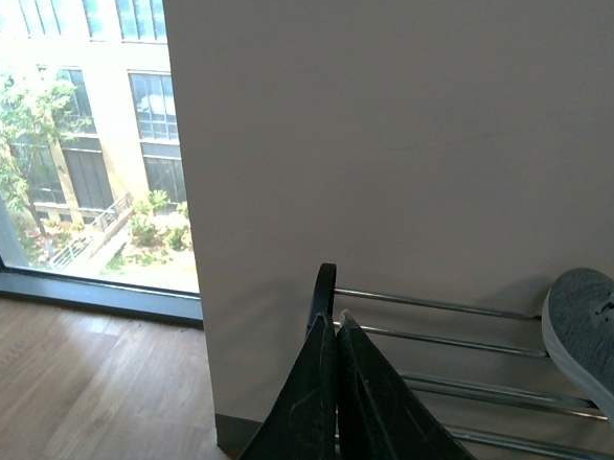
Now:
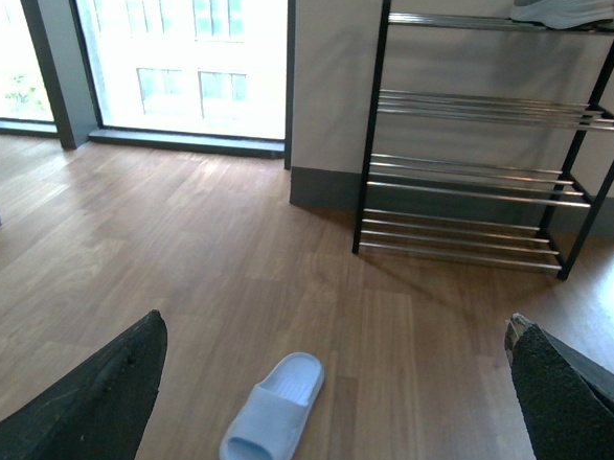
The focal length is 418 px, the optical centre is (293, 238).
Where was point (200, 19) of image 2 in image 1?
hidden
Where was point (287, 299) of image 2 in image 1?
hidden
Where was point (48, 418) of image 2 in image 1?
on the gripper
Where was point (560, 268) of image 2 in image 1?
hidden
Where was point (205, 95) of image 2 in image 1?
hidden
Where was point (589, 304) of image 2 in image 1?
hidden
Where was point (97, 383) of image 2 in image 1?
on the gripper
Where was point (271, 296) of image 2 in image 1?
hidden
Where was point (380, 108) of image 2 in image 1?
hidden
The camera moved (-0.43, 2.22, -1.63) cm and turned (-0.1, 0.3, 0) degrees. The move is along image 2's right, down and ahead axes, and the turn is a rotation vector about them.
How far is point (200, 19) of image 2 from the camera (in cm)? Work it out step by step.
Match in image 1: hidden, so can't triangulate
Depth: about 152.0 cm
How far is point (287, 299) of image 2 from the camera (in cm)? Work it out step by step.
Match in image 1: hidden, so can't triangulate
Depth: about 86.2 cm
